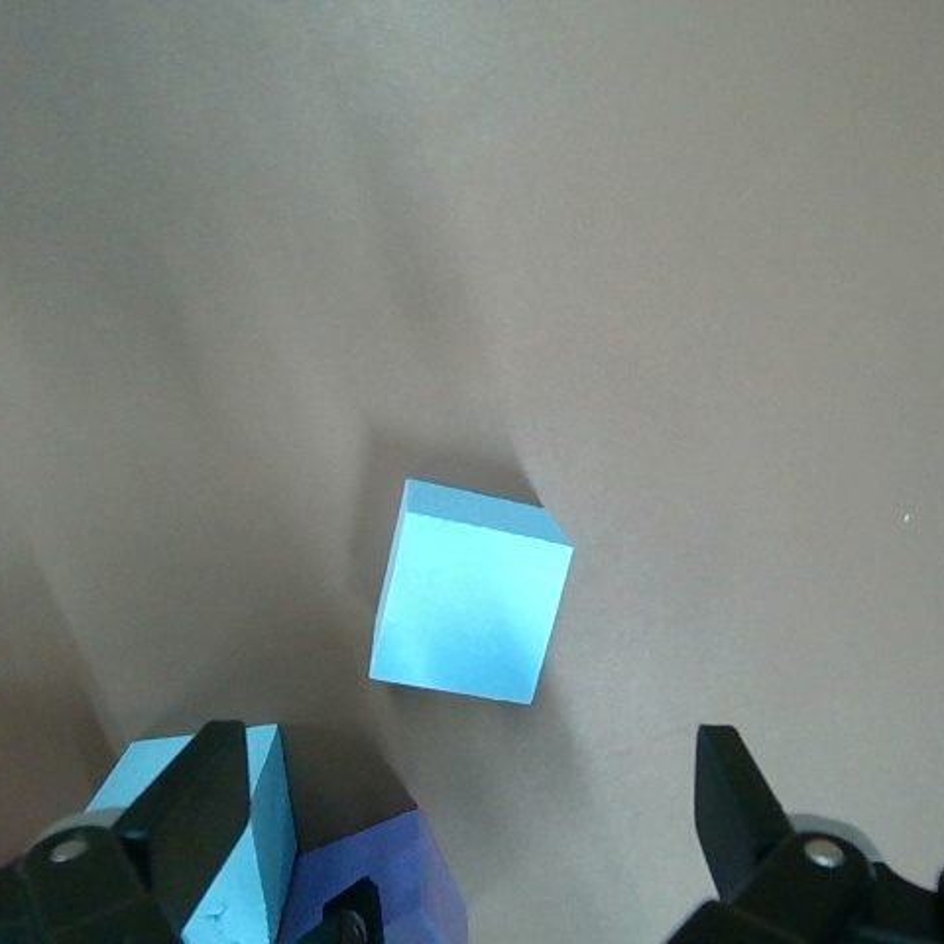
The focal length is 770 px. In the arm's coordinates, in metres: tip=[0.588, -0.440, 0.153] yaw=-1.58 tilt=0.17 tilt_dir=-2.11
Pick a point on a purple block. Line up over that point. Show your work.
Purple block: at (398, 854)
Spot straight below the gripper: (446, 611)
Offset right in the image: about -0.022 m
Offset up in the image: about -0.113 m
Image right, in the arm's axes = (cos(yaw), sin(yaw)) = (cos(-1.58), sin(-1.58)) = (-0.009, -1.000)
Image up, in the arm's axes = (-sin(yaw), cos(yaw)) = (1.000, -0.009)
Move = offset right * image right + offset up * image up = -0.022 * (-0.009, -1.000) + (-0.113) * (1.000, -0.009) = (-0.113, 0.023) m
New position = tip + move = (0.588, -0.440) + (-0.113, 0.023) = (0.475, -0.417) m
Distance to move = sqrt((-0.113)^2 + 0.023^2) = 0.115 m
Lined up already (within 0.02 m)? 0.115 >= 0.02, so no
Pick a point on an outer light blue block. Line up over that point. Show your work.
Outer light blue block: at (240, 909)
Spot straight below the gripper: (446, 611)
Offset right in the image: about -0.078 m
Offset up in the image: about -0.109 m
Image right, in the arm's axes = (cos(yaw), sin(yaw)) = (cos(-1.58), sin(-1.58)) = (-0.009, -1.000)
Image up, in the arm's axes = (-sin(yaw), cos(yaw)) = (1.000, -0.009)
Move = offset right * image right + offset up * image up = -0.078 * (-0.009, -1.000) + (-0.109) * (1.000, -0.009) = (-0.108, 0.079) m
New position = tip + move = (0.588, -0.440) + (-0.108, 0.079) = (0.480, -0.361) m
Distance to move = sqrt((-0.108)^2 + 0.079^2) = 0.134 m
Lined up already (within 0.02 m)? 0.134 >= 0.02, so no
